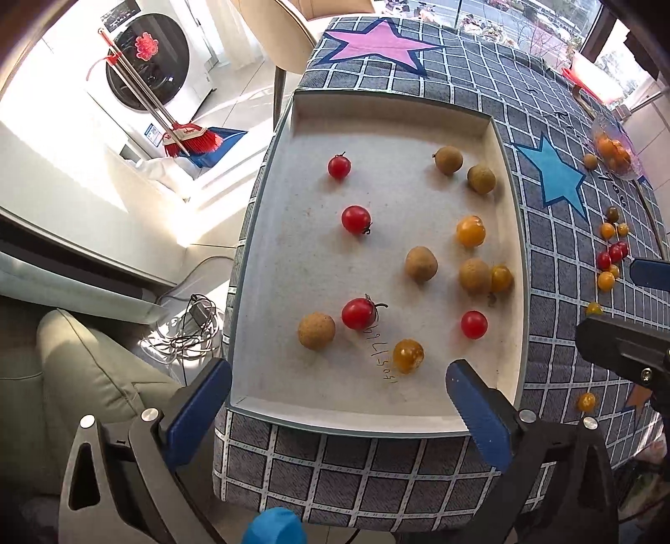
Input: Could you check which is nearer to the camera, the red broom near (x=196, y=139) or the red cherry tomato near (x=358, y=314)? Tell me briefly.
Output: Should be the red cherry tomato.
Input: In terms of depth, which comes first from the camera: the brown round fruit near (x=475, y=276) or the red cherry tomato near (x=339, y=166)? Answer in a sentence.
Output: The brown round fruit is the nearer one.
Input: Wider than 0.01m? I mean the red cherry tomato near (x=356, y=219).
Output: Yes.
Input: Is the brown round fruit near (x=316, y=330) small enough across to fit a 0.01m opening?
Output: No.
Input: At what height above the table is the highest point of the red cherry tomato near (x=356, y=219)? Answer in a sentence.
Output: It reaches 0.019m.
